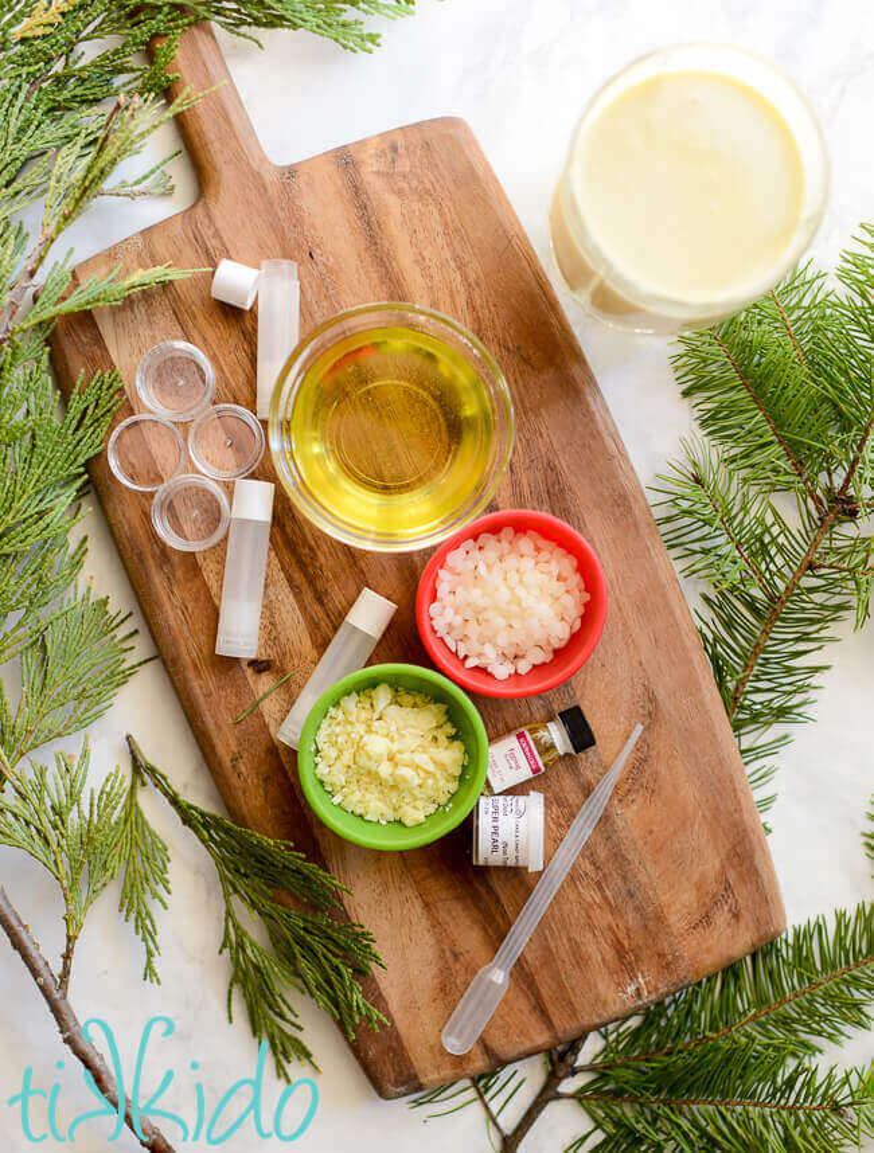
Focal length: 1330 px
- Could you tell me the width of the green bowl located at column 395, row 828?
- Somewhere near 2.8 in.
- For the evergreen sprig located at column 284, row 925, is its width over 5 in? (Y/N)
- N
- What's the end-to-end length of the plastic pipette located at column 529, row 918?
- Roughly 5.8 in.
